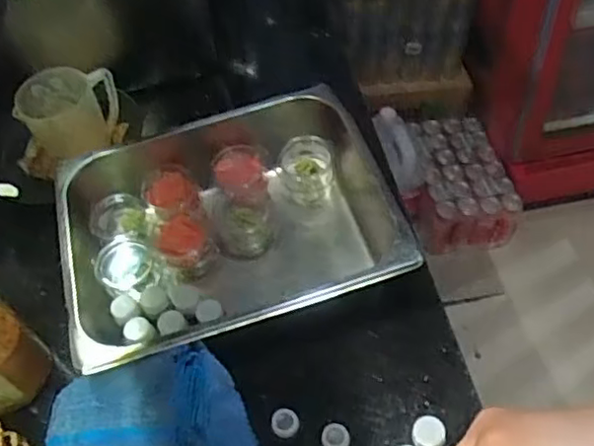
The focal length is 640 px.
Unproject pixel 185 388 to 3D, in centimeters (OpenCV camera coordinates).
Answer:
(-9.8, 14.5, 56.3)

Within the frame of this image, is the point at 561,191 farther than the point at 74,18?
Yes

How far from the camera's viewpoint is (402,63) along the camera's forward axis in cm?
171.8

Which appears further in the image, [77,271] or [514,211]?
[514,211]

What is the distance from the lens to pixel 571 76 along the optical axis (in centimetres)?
155.1

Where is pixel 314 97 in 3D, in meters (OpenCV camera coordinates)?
(0.019, -0.140, 0.712)

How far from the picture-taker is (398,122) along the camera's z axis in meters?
1.742

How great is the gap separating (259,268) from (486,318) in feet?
3.432

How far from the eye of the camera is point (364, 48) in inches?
64.83

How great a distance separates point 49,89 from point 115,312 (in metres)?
0.328

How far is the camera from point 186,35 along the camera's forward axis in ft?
2.836

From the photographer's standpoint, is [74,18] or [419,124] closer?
[74,18]

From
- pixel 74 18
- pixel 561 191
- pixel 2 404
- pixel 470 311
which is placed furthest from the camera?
pixel 561 191

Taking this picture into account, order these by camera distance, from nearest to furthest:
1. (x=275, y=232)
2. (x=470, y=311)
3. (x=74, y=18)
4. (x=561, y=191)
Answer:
(x=275, y=232) → (x=74, y=18) → (x=470, y=311) → (x=561, y=191)

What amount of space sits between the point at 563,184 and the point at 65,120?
140.2cm

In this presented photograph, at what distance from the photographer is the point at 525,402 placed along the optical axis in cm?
150.3

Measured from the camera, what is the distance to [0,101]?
32.66 inches

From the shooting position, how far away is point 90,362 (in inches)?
21.58

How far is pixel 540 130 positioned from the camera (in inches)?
64.93

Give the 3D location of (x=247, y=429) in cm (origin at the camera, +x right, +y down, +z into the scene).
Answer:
(-4.4, 18.3, 56.8)

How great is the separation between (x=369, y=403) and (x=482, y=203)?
1137mm

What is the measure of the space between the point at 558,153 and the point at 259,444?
137.6cm

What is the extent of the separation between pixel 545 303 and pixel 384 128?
23.71 inches
